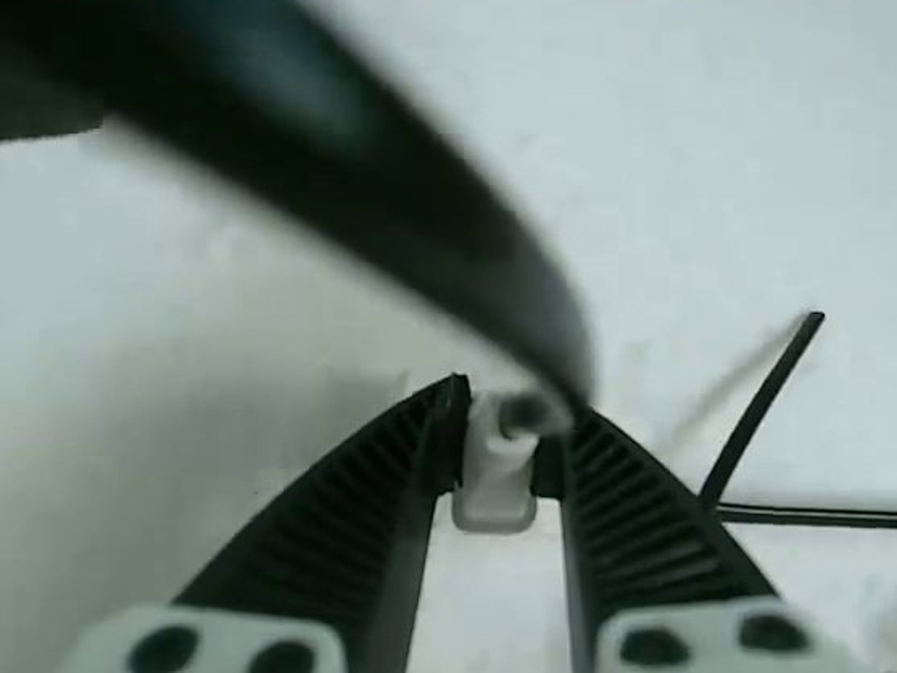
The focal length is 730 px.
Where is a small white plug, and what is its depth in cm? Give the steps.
Position in the image: (490, 483)
Edge pixels: (499, 533), (526, 390)
Span in the image = √((526 − 499)² + (533 − 390)²) = 146 px
Actual span ≈ 2.6 cm
Depth = focal length × actual span ÷ span in the image = 730 × 2.6 ÷ 146 = 13.0 cm
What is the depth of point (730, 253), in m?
0.227
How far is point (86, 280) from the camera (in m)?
0.181
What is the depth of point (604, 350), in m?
0.205
